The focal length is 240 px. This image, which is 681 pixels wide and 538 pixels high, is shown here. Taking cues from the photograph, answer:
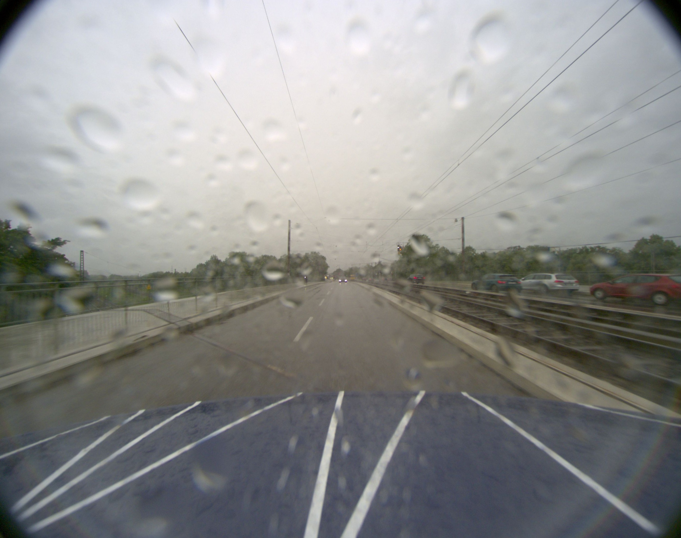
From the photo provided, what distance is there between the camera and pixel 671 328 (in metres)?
5.91

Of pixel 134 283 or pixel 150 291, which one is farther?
pixel 150 291

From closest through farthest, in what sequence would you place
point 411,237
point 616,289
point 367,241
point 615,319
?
point 615,319, point 616,289, point 367,241, point 411,237

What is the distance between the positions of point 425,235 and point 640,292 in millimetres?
62681

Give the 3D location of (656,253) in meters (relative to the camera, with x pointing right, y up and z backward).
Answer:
(64.88, 3.63, -49.24)

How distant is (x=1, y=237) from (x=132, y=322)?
85.7 ft

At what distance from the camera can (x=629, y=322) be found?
676cm

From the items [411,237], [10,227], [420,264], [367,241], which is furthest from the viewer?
[411,237]

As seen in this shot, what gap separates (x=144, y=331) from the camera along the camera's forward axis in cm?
653

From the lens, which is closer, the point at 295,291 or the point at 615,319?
the point at 615,319

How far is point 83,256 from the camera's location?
43735mm

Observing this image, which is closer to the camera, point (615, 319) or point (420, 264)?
point (615, 319)

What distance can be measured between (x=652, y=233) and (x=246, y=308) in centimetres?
8206

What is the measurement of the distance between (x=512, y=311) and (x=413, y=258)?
6446 centimetres

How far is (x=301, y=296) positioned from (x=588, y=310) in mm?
14301

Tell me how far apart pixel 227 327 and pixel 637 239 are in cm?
8218

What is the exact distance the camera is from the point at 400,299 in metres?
11.9

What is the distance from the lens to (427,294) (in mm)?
14196

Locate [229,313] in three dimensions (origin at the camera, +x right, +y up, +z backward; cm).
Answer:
(-435, -162, -925)

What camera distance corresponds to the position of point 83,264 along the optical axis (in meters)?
43.7

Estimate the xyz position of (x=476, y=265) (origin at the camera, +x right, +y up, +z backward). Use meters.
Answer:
(42.66, 1.81, -76.00)

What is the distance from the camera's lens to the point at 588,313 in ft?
26.2

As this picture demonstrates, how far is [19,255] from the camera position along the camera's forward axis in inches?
833
